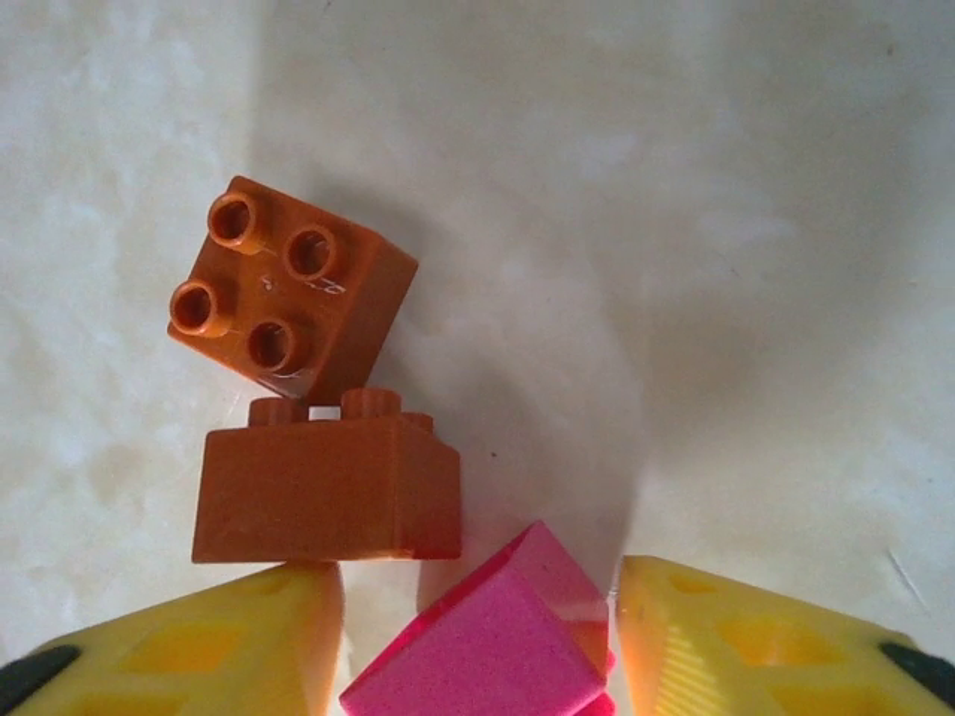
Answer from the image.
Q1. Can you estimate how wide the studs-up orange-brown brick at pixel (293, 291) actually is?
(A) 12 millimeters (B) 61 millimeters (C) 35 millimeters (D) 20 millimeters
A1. (C) 35 millimeters

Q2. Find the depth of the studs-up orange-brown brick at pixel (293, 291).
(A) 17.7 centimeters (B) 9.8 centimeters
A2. (B) 9.8 centimeters

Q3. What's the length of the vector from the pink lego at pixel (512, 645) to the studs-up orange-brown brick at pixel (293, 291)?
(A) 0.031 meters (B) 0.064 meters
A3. (B) 0.064 meters

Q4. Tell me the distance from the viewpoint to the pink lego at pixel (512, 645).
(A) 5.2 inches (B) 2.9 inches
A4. (B) 2.9 inches

